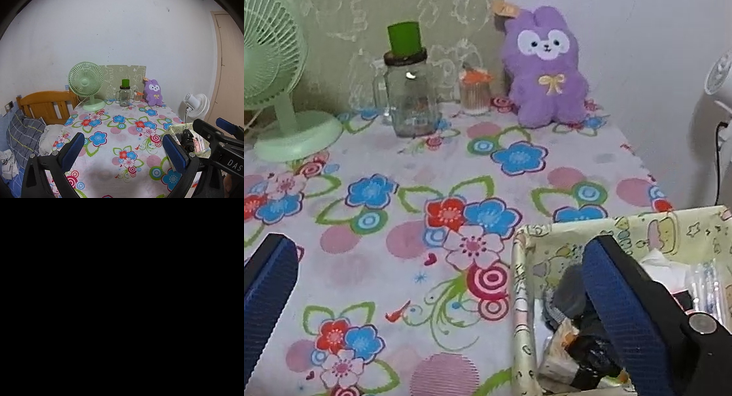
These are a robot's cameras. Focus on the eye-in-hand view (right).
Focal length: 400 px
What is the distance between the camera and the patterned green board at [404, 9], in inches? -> Somewhere near 26 in.
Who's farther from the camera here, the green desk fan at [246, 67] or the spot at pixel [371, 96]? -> The more distant is the spot at pixel [371, 96].
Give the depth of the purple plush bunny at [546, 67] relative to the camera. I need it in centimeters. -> I'd estimate 63 cm.
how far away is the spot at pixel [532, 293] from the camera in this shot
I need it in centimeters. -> Somewhere near 31 cm.
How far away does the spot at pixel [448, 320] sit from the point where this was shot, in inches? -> It's 15 in away.
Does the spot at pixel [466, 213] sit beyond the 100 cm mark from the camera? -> No.
